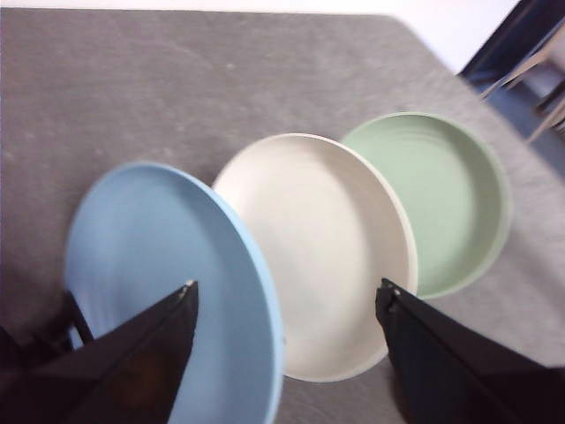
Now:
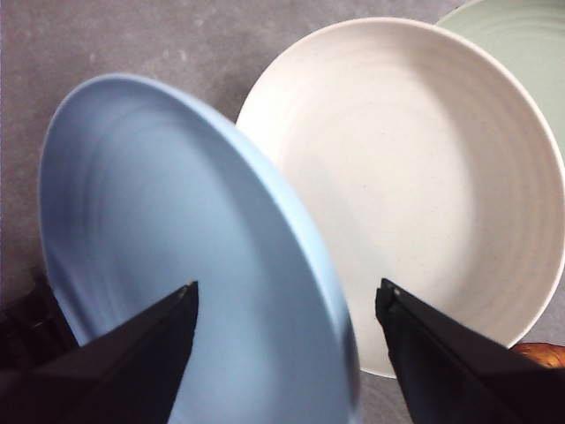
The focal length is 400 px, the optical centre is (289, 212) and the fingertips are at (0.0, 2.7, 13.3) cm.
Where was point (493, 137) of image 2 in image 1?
[376, 208]
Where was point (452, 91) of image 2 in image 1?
[351, 180]
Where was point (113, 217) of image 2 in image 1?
[125, 258]
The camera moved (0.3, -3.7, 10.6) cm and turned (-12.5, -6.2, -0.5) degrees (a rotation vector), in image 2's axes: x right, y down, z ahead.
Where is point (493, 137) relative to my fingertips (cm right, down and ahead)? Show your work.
Same point in image 1: (376, 208)
Lens distortion: small
Without the rotation = (376, 208) rotated by (12.5, 6.2, 0.5) degrees = (426, 119)
Shift in x = 426 - 493 = -67 px
Pixels from centre = 426 - 289 = 137 px
Depth = (focal length × move right - pixels from centre × move ahead) / shift = (400 × 0.3 - 137 × 10.6) / (-67) = (120 - 1452.2) / (-67) = -1332.2 / (-67) = 19.9 cm
Right of the camera = (x - centre x) × depth / focal length = (493 - 289) × 19.9 / 400 = 10.1 cm
Down from the camera = (y - centre y) × depth / focal length = (137 - 212) × 19.9 / 400 = -3.7 cm
From the fingertips = (right, down, depth) - fingertips = (10.1, -3.7, 19.9) - (0.0, 2.7, 13.3) = (10.1, -6.4, 6.6) cm
Between the fingers? no
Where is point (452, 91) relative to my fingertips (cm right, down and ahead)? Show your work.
Same point in image 1: (351, 180)
Lens distortion: small
Without the rotation = (351, 180) rotated by (12.5, 6.2, 0.5) degrees = (401, 88)
Shift in x = 401 - 452 = -51 px
Pixels from centre = 401 - 289 = 112 px
Depth = (focal length × move right - pixels from centre × move ahead) / shift = (400 × 0.3 - 112 × 10.6) / (-51) = (120 - 1187.2) / (-51) = -1067.2 / (-51) = 20.9 cm
Right of the camera = (x - centre x) × depth / focal length = (452 - 289) × 20.9 / 400 = 8.5 cm
Down from the camera = (y - centre y) × depth / focal length = (91 - 212) × 20.9 / 400 = -6.3 cm
From the fingertips = (right, down, depth) - fingertips = (8.5, -6.3, 20.9) - (0.0, 2.7, 13.3) = (8.5, -9.0, 7.6) cm
Between the fingers? no
